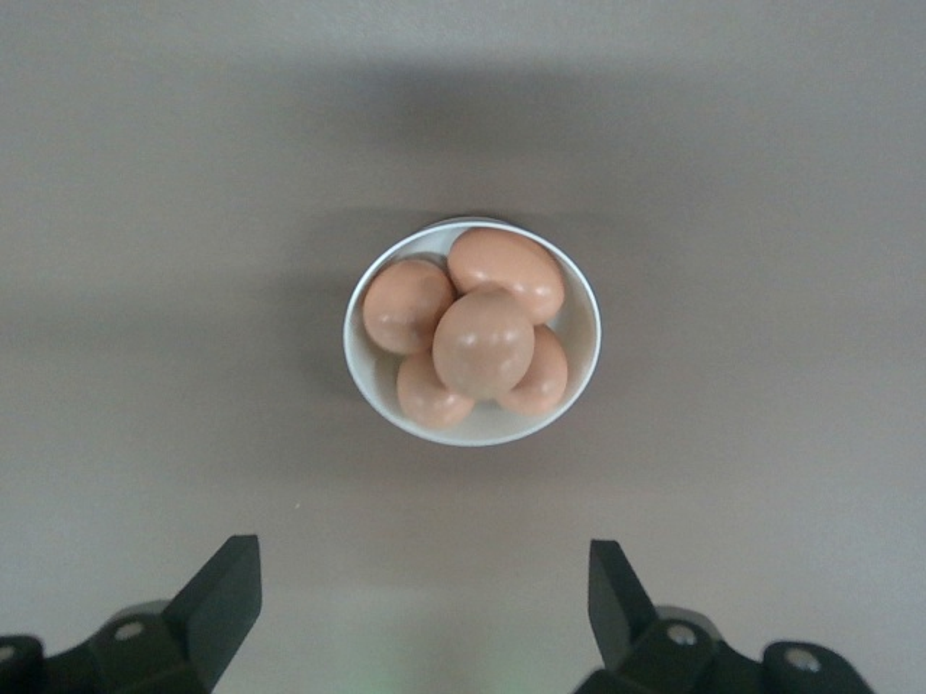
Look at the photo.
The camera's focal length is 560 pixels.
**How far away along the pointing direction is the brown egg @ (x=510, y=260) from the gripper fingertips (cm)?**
9.5 centimetres

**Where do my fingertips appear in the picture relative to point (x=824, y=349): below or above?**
below

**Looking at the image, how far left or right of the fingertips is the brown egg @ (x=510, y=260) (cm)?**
3.1 centimetres right

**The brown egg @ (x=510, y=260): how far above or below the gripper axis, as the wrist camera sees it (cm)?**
8.8 centimetres up

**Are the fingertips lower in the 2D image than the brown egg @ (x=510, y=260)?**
yes

